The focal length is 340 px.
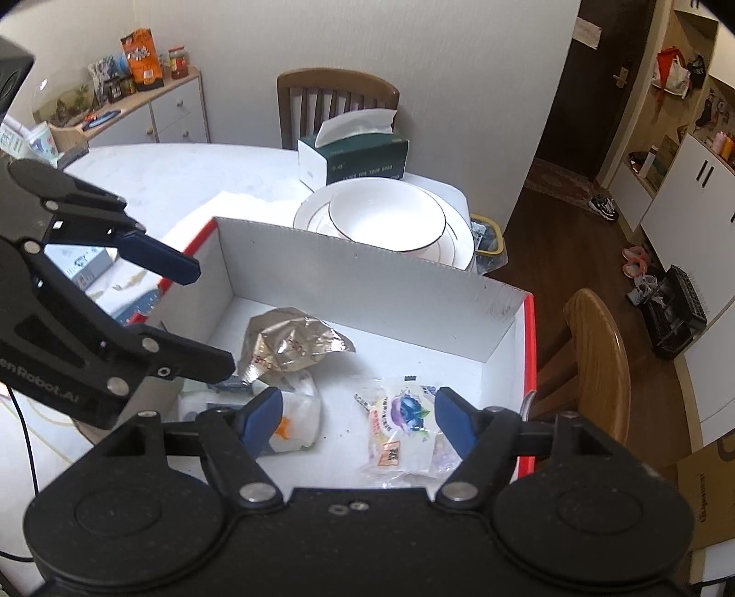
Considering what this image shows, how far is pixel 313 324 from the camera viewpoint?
0.271m

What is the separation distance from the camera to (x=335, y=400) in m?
0.291

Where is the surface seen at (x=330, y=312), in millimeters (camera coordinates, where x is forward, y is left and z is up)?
(328, 30, 2)

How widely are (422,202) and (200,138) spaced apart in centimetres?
124.6

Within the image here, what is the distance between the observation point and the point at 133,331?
0.101 metres

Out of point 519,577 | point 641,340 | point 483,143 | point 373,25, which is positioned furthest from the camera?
point 641,340

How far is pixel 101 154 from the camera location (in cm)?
58.9

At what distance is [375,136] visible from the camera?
1.486 feet

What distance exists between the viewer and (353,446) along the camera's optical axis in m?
0.267

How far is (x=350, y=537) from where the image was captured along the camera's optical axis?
0.148 feet

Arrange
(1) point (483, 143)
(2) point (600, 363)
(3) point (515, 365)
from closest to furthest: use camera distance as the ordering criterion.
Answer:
1. (3) point (515, 365)
2. (2) point (600, 363)
3. (1) point (483, 143)

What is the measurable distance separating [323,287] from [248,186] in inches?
11.51

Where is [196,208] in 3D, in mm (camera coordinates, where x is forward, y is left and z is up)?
(451, 244, 158)

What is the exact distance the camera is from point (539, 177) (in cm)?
214.2

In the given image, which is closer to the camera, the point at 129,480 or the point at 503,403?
the point at 129,480

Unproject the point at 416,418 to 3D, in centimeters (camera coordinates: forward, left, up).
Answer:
(23.4, -4.0, -7.4)

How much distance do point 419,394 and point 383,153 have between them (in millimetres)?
356

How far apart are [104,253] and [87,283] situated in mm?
45

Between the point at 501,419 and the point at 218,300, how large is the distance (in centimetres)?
29.6

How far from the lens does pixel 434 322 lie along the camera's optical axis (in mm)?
298

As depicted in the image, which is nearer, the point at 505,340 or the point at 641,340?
the point at 505,340

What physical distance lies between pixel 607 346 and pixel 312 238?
346 millimetres
